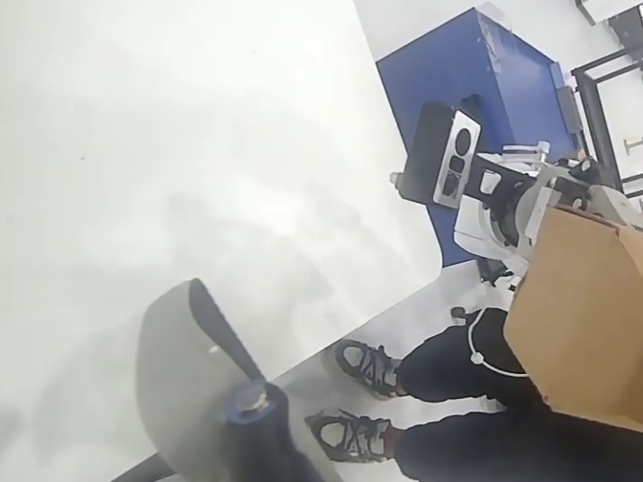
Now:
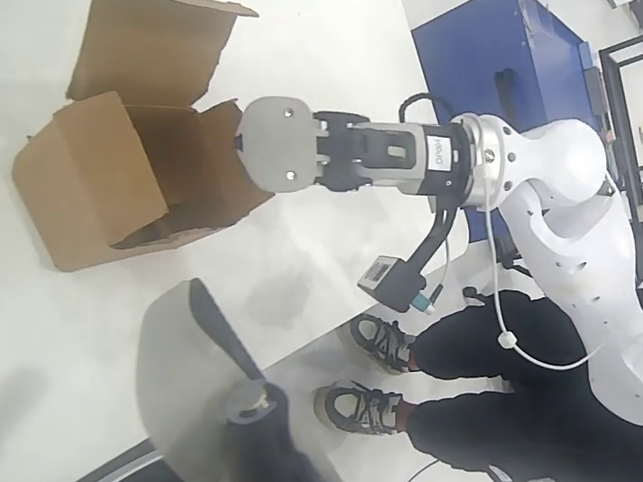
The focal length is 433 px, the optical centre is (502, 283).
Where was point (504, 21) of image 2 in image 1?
[467, 48]
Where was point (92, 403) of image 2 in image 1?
[39, 455]
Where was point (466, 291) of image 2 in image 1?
[454, 311]
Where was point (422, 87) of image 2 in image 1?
[389, 117]
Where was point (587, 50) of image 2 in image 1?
[559, 69]
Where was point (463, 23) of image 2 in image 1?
[428, 52]
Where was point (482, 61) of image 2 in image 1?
[448, 88]
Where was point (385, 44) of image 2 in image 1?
[348, 76]
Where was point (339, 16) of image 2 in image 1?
[298, 52]
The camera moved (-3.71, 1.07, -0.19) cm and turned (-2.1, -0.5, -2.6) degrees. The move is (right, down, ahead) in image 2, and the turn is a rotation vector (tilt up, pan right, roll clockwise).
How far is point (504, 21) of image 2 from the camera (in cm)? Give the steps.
In image 1: (467, 48)
Lens distortion: small
Without the rotation = (467, 48) rotated by (2.1, 0.5, 2.6) degrees = (481, 26)
Parallax in x = 481 - 504 = -23 px
Pixels from centre = 481 - 502 = -21 px
Depth = (focal length * move right - pixels from centre * move ahead) / parallax = (433 * (-3.71) - (-21) * (-0.19)) / (-23) = (-1606.43 - 3.99) / (-23) = -1610.42 / (-23) = 70.0 cm
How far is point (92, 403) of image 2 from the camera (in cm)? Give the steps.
In image 1: (39, 455)
Lens distortion: too large to triangulate
Depth ≈ 26.8 cm
